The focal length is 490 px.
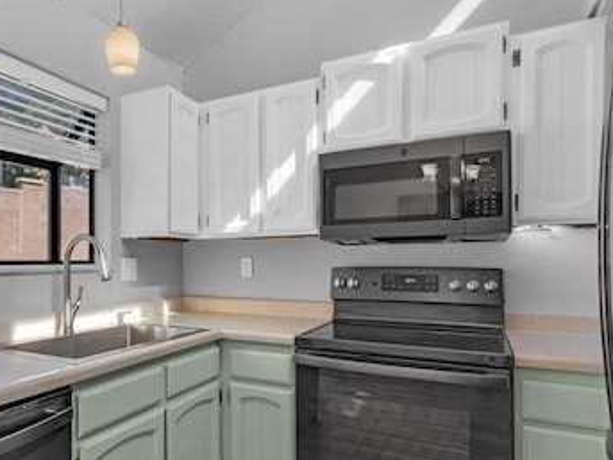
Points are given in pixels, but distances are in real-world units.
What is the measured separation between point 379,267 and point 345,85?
897 millimetres

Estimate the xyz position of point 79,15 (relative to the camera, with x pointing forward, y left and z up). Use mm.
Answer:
(2276, 1099, 1034)

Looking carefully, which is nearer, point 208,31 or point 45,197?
point 45,197

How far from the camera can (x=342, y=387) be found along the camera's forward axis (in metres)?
1.98

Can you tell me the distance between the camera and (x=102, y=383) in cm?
146

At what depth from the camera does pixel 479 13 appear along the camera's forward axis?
8.61 ft

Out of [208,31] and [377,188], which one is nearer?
[377,188]

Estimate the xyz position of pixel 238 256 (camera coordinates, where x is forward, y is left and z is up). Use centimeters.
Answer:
(296, 43, -17)

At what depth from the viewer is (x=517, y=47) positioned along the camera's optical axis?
2201mm

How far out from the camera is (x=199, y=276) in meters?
3.05

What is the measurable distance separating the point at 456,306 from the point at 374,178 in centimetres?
73

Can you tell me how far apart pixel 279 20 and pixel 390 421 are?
2.22 metres

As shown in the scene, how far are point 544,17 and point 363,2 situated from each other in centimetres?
83

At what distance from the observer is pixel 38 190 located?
2150mm

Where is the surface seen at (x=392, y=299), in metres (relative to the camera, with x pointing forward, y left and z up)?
(2.52, -0.39, -0.35)

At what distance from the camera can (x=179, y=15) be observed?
2.68 metres

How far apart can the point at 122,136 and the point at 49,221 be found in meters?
0.62

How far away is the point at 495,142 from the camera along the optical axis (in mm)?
2111

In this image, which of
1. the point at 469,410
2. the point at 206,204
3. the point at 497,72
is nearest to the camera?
the point at 469,410

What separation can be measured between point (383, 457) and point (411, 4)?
215 cm

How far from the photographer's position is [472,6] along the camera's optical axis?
8.64ft

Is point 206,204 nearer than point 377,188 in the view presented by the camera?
No

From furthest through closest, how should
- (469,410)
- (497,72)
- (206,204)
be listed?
(206,204)
(497,72)
(469,410)
